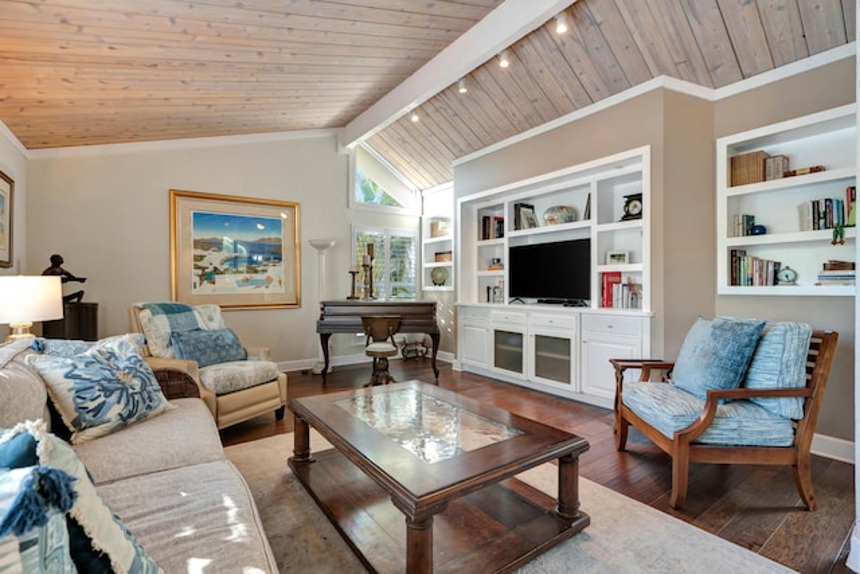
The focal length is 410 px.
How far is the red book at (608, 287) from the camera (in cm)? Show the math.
Endpoints: (611, 271), (611, 308)
True size: about 33.5 cm
Size in the image = 308 - 271 = 37 px
Depth = focal length * true size / size in the image = 410 * 33.5 / 37 = 371.2 cm
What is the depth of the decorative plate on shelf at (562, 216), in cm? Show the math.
Endpoints: (542, 217), (577, 212)
True size: about 35.9 cm
Size in the image = sqrt((577 - 542)^2 + (217 - 212)^2) = 35 px
Depth = focal length * true size / size in the image = 410 * 35.9 / 35 = 420.5 cm
